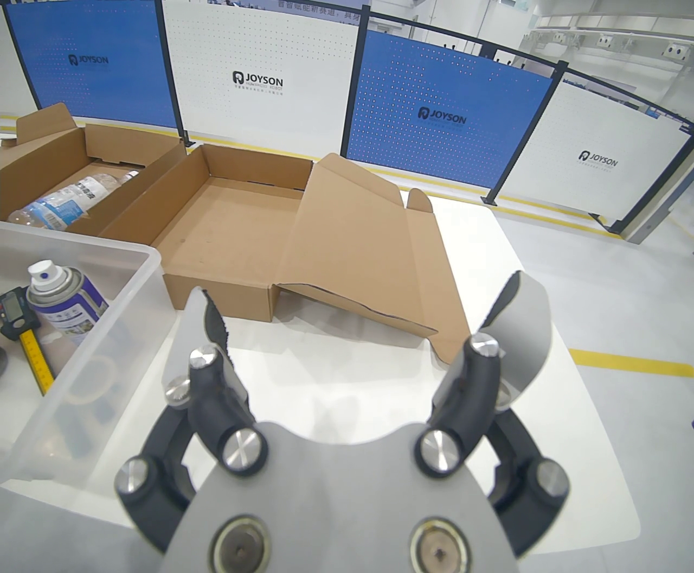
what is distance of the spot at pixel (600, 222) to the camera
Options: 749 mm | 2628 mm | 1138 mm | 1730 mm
2628 mm
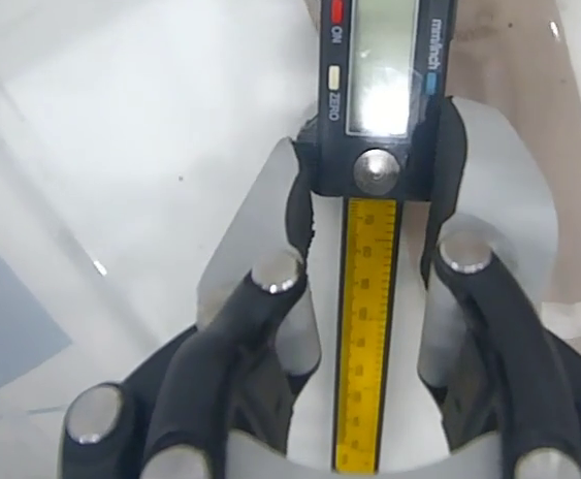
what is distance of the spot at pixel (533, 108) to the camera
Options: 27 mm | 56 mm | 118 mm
118 mm
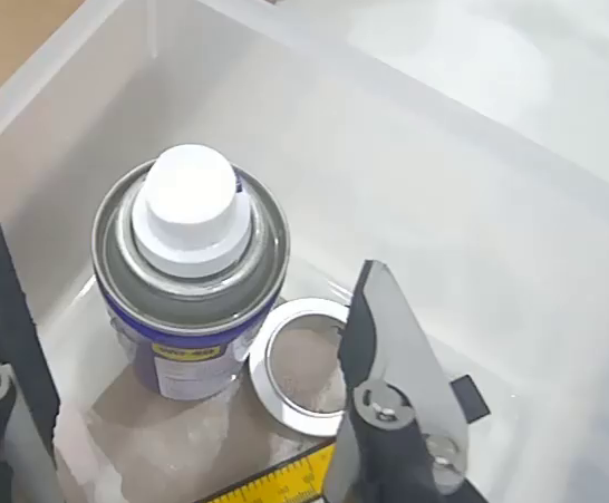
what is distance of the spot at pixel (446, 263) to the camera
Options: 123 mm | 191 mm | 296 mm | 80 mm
191 mm
